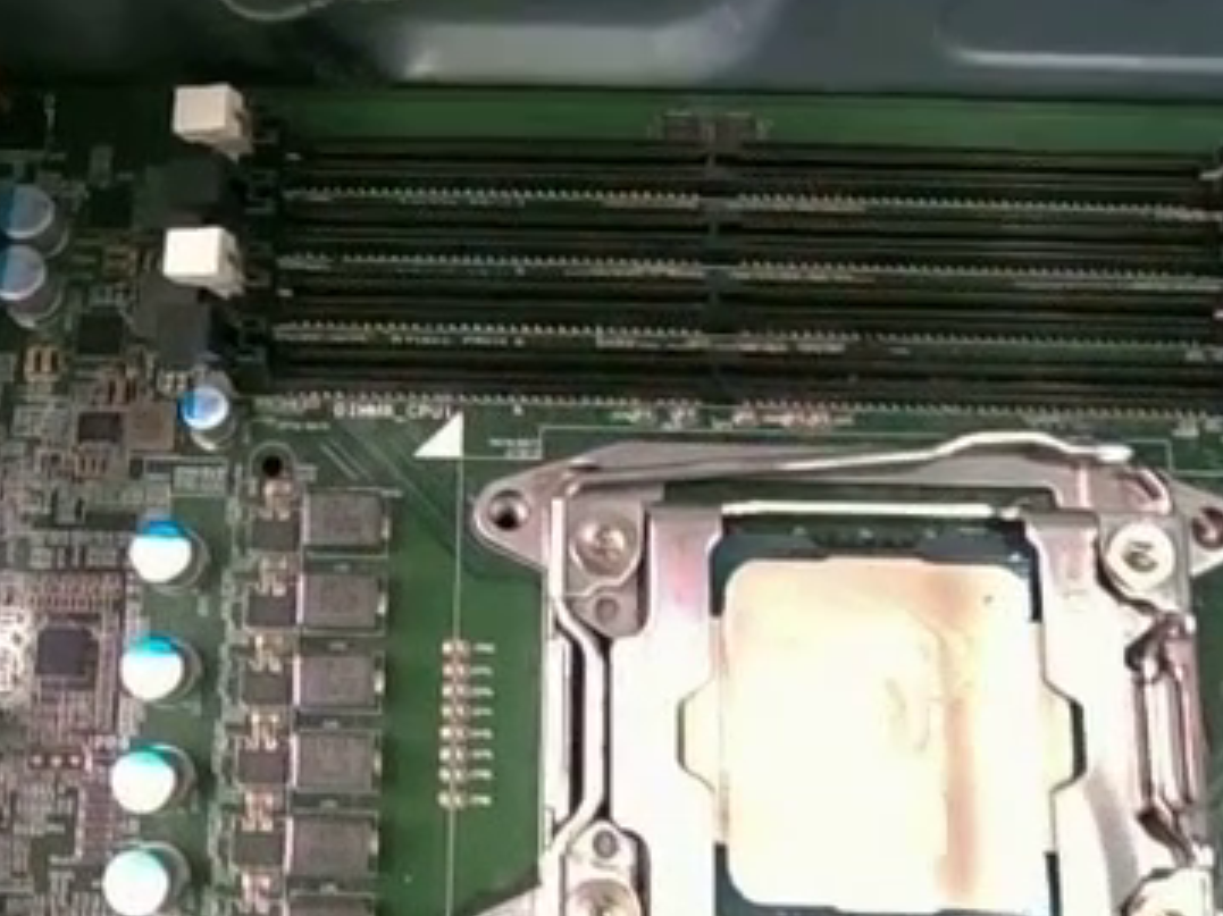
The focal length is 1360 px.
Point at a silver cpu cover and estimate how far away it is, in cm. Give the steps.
Position in the image: (873, 761)
Endpoints: (544, 754), (1202, 736)
Apparent size = √((1202 - 544)² + (754 - 736)²) = 658 px
True size ≈ 8.3 cm
Depth = focal length · true size / apparent size = 1360 · 8.3 / 658 = 17.2 cm
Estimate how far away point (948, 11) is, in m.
0.18
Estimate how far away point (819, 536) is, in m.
0.18
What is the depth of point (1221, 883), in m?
0.17
